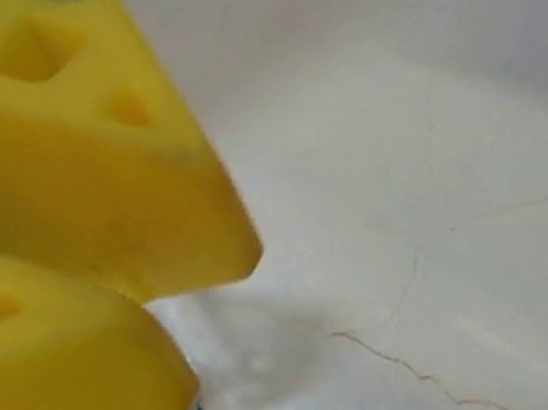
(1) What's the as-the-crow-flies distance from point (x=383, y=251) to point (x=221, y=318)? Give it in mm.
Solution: 83 mm
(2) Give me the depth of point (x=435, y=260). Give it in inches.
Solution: 8 in
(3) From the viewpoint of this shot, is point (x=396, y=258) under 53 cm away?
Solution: yes
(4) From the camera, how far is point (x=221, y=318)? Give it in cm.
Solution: 28 cm
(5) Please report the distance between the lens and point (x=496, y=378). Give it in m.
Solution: 0.20 m
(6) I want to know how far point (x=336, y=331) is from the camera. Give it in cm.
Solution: 24 cm
